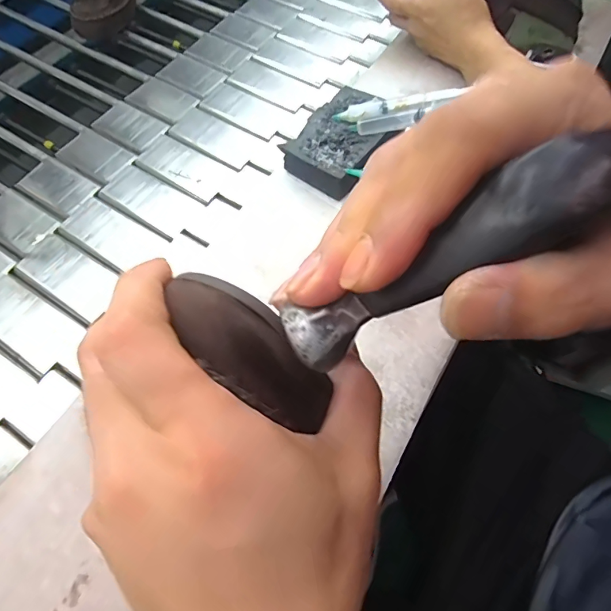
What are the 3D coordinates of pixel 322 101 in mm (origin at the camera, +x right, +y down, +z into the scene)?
(24, -289, 593)

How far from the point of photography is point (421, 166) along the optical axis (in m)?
0.11

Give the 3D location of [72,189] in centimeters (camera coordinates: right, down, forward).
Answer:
(-28.7, -14.4, 53.5)

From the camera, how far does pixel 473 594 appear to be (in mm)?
454

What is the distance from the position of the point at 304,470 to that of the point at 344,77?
635mm

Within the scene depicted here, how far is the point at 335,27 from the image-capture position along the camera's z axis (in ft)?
2.22

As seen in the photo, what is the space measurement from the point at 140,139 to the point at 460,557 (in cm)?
63.8

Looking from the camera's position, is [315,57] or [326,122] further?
[315,57]

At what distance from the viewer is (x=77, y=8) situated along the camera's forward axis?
0.65 metres

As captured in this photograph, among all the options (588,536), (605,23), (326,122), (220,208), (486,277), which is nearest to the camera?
(486,277)

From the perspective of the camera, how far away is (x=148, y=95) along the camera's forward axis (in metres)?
0.61

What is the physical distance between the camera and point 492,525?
48.5 centimetres

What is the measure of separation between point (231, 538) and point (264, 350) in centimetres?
5.2

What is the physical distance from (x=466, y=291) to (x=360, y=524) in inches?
3.35

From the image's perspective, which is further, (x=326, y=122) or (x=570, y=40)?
(x=570, y=40)

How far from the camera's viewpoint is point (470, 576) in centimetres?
46.4

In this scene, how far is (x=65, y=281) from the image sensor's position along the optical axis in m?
0.48

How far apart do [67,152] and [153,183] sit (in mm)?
131

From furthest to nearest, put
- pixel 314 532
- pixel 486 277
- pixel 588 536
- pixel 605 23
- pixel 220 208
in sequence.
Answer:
pixel 605 23, pixel 220 208, pixel 588 536, pixel 314 532, pixel 486 277

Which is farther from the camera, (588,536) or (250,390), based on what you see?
(588,536)

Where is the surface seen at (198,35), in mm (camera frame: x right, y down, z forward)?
(-175, -443, 689)

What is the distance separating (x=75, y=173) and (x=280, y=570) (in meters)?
0.56

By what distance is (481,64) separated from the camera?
0.48 meters
